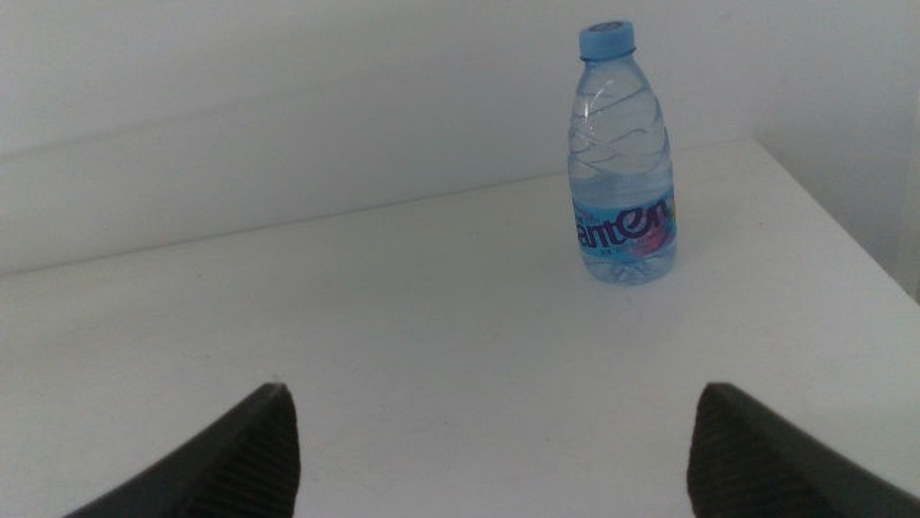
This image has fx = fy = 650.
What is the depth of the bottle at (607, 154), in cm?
39.5
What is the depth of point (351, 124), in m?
0.616
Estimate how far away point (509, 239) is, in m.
0.531
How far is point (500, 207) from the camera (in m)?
0.587
